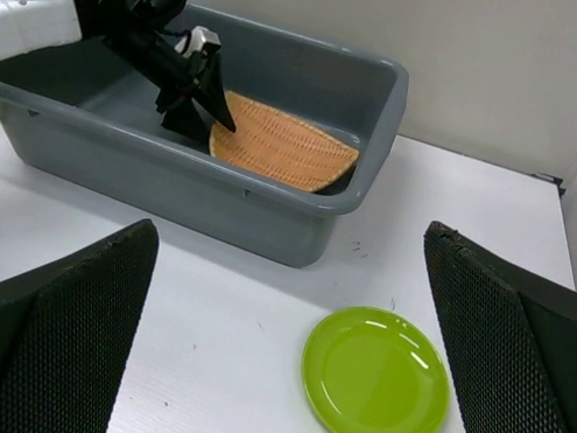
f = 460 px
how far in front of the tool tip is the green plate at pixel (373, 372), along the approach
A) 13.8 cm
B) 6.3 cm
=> B) 6.3 cm
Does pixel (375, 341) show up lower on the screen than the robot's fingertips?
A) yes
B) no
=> A) yes
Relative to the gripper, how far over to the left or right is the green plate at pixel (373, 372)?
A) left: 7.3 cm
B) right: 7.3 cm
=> B) right: 7.3 cm
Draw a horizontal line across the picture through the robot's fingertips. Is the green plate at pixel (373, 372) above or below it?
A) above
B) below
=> B) below
